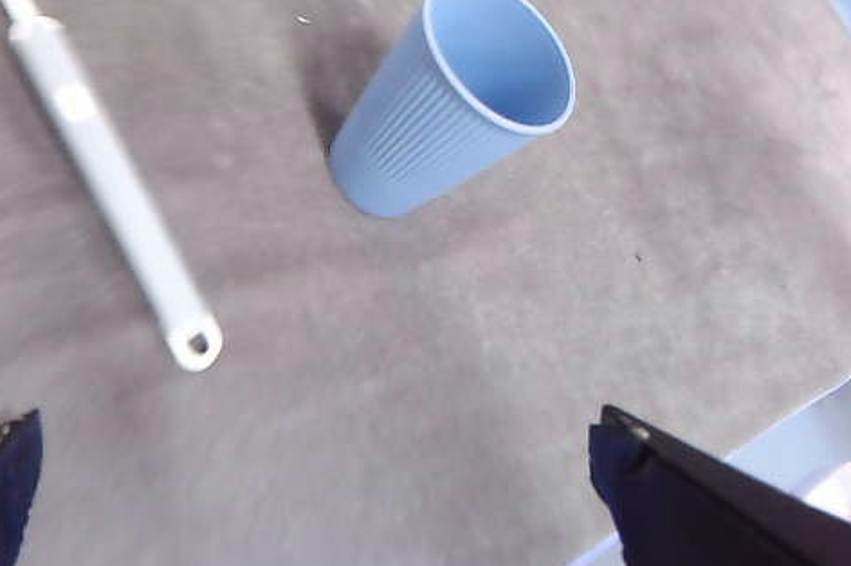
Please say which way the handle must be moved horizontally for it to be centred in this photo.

Right.

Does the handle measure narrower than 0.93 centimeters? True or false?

False.

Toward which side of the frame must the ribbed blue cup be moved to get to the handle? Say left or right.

Left.

